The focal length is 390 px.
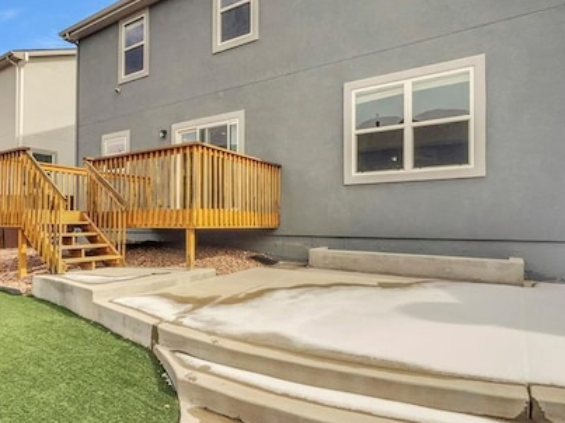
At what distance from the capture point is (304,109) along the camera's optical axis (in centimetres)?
772

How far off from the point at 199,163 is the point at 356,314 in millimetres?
3456

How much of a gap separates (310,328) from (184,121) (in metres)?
6.98

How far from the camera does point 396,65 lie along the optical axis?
6891mm

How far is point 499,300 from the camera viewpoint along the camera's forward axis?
183 inches

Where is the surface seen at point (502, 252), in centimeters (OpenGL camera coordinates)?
(322, -60, -625)

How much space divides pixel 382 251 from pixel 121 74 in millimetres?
8319

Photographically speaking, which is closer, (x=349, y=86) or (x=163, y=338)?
(x=163, y=338)

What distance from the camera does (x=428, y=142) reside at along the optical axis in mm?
6671

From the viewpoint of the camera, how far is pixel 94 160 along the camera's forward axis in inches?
281

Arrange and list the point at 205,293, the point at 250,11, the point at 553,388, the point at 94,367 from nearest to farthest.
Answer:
the point at 553,388 → the point at 94,367 → the point at 205,293 → the point at 250,11

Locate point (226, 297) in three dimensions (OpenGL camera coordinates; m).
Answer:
(-0.71, -1.04, -4.71)

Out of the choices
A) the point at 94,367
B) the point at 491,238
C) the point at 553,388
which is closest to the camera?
the point at 553,388

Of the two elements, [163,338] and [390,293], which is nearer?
[163,338]

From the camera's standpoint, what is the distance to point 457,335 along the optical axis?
3.42 m

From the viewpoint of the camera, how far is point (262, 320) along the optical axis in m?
3.82

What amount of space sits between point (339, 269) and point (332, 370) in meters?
4.02

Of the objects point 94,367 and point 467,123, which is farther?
point 467,123

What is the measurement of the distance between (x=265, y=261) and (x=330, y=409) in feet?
17.6

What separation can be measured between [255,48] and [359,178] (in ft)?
12.0

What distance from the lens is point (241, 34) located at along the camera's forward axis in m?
8.51

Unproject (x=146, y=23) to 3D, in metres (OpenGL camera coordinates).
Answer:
(-3.63, 5.01, -9.84)

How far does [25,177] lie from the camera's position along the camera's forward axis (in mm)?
6244
